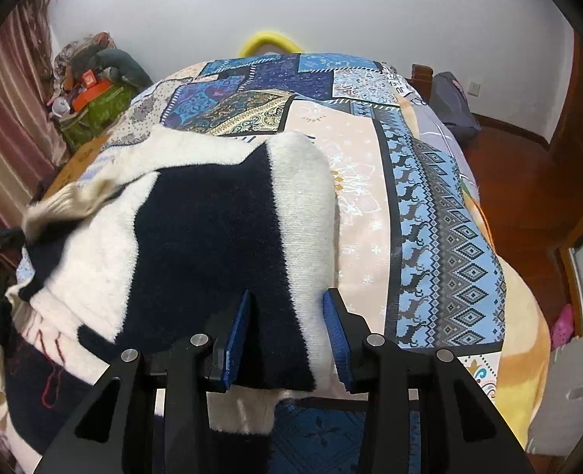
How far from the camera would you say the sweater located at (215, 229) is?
Approx. 11.3cm.
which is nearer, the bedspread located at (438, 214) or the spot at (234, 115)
The bedspread located at (438, 214).
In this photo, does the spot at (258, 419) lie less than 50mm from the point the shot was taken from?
No.
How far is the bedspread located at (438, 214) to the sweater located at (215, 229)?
Approx. 14.0cm.
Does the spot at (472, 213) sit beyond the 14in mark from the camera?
No.
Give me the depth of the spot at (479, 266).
Approx. 11.8cm.
